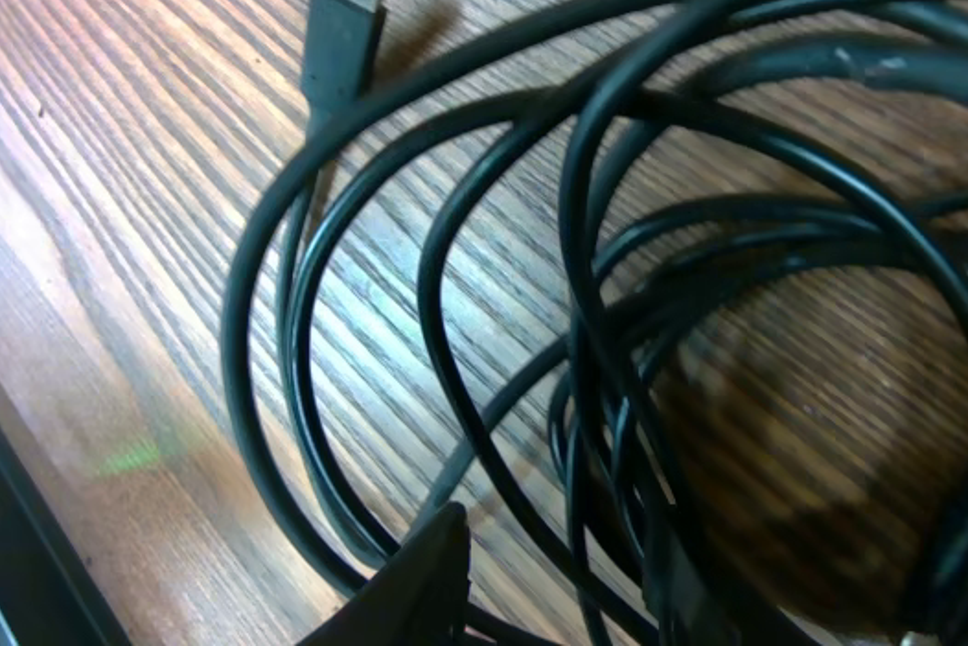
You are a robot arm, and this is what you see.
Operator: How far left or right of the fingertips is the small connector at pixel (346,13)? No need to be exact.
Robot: Left 4 cm.
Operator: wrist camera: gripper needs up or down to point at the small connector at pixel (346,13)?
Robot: Up.
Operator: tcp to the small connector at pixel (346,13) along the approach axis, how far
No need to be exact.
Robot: Approx. 6 cm.
